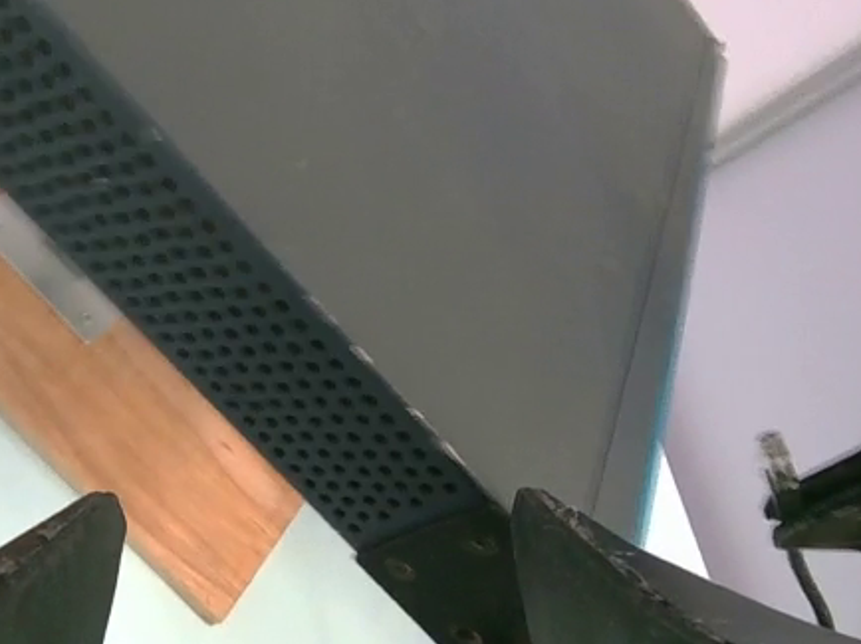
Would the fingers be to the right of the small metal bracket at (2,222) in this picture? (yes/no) Yes
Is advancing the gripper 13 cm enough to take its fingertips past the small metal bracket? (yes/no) No
